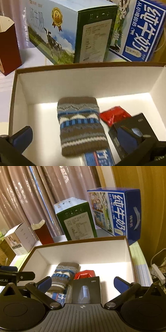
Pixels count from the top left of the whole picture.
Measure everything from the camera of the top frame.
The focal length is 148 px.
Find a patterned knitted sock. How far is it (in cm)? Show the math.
Pixel: (81, 125)
Endpoints: (59, 128), (101, 123)
Span in the image = sqrt((101 - 59)**2 + (128 - 123)**2) = 42 px
Physical span ~ 8.2 cm
Distance from the camera = focal length * physical span / span in the image = 148 * 8.2 / 42 = 28.9 cm
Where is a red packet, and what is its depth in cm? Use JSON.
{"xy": [113, 115], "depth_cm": 30.7}
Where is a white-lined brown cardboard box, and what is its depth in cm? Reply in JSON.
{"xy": [89, 83], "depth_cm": 32.0}
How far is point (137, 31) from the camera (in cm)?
38.5
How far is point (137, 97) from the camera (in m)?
0.38
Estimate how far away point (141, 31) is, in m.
0.38
